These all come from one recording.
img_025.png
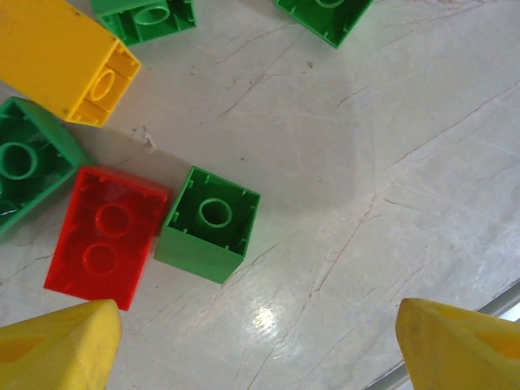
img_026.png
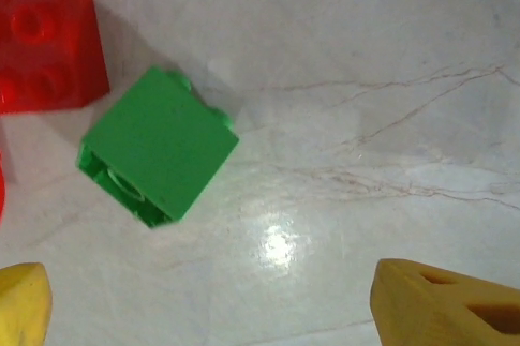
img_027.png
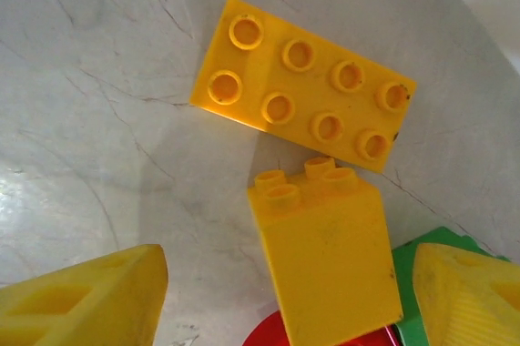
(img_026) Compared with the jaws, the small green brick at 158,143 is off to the left.
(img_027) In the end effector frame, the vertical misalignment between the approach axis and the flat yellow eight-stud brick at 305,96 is 0.04 m up.
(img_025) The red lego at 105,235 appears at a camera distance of 0.12 m.
